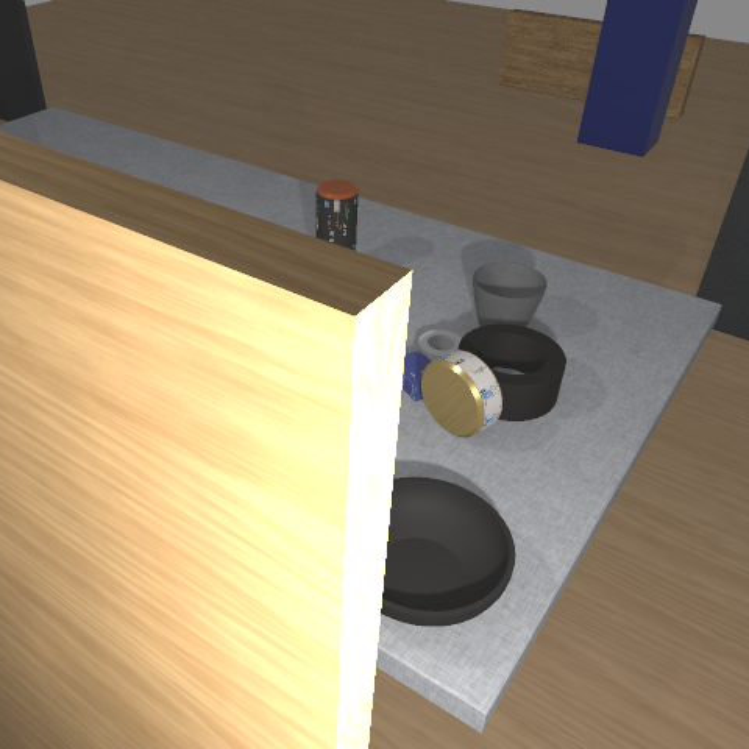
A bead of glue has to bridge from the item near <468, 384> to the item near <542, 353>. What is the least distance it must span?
0.6 inches

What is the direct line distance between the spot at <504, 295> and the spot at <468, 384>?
10.3 inches

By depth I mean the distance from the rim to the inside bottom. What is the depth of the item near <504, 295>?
2.6 inches

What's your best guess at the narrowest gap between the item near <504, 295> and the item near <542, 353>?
1.0 inches

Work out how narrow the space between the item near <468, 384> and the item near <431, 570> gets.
3.6 inches

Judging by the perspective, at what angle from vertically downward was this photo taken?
53°

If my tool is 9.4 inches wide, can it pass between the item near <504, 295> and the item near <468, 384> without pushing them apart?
no

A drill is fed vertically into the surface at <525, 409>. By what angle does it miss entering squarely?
90°

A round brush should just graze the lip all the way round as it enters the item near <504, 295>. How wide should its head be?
3.3 inches

